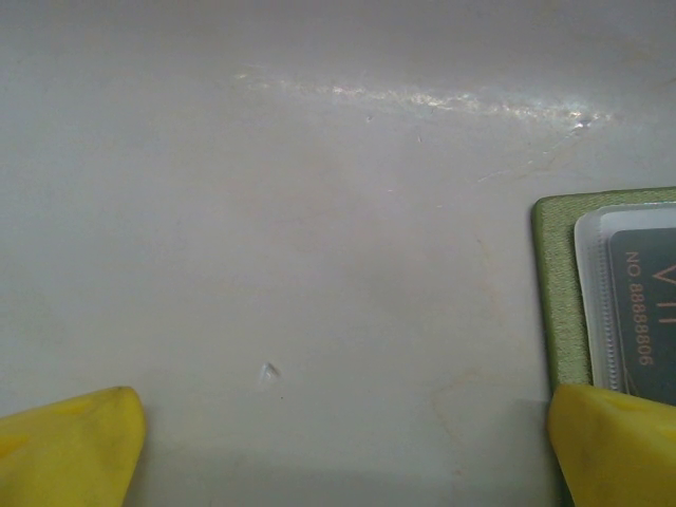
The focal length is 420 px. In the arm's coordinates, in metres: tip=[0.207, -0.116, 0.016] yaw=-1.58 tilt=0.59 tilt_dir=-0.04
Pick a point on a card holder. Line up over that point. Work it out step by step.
Card holder: at (557, 284)
Going straight down, the gripper lands at: (344, 402)
Offset right in the image ≈ 0.053 m
Offset up in the image ≈ 0.027 m
Image right, in the arm's axes = (cos(yaw), sin(yaw)) = (cos(-1.58), sin(-1.58)) = (-0.009, -1.000)
Image up, in the arm's axes = (-sin(yaw), cos(yaw)) = (1.000, -0.009)
Move = offset right × image right + offset up × image up = 0.053 × (-0.009, -1.000) + 0.027 × (1.000, -0.009) = (0.027, -0.053) m
New position = tip + move = (0.207, -0.116) + (0.027, -0.053) = (0.234, -0.169) m
Length of the move = √(0.027² + (-0.053)²) = 0.059 m
Lined up to begin with (within 0.02 m)? 0.059 ≥ 0.02, so no
